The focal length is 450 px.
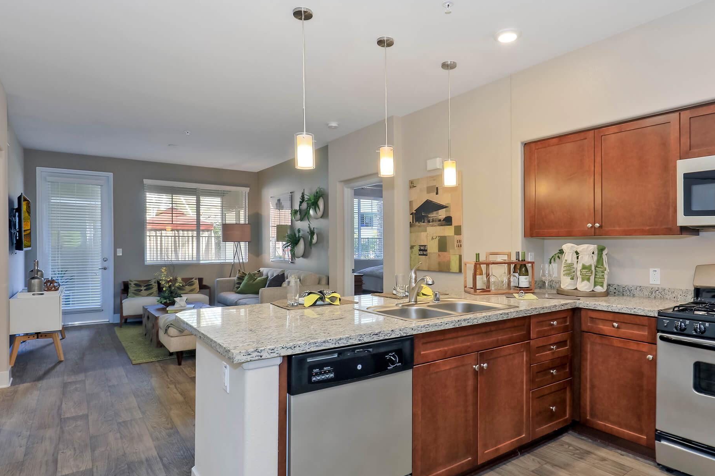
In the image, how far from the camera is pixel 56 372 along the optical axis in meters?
4.62

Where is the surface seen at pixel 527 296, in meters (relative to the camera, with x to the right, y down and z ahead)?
(1.19, 0.41, 3.07)

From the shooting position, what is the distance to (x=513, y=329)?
2560mm

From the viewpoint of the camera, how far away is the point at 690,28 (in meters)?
2.57

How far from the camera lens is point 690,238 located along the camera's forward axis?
2769mm

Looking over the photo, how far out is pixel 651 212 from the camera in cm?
274

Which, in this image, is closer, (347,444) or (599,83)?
(347,444)

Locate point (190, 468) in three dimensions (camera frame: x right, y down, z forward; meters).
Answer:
(-0.95, 1.33, 2.64)

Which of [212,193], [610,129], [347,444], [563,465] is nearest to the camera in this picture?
[347,444]

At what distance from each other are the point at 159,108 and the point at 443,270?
3.32 m

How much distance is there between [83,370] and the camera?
466cm

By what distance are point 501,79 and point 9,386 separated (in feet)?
16.6

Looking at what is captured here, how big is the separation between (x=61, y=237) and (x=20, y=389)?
3810 millimetres

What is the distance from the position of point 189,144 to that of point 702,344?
6155 mm

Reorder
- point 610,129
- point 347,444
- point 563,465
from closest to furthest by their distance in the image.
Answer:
1. point 347,444
2. point 563,465
3. point 610,129

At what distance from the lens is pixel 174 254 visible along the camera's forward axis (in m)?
8.06

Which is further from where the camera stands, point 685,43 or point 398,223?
point 398,223

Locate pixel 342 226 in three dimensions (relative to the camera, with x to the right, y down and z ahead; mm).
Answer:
(-180, -154, 5857)

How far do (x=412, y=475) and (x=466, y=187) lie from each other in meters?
2.61

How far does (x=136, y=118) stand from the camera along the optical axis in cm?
516

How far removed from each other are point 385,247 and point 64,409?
3184 mm

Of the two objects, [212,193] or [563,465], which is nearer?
[563,465]

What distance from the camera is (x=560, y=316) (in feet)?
9.28
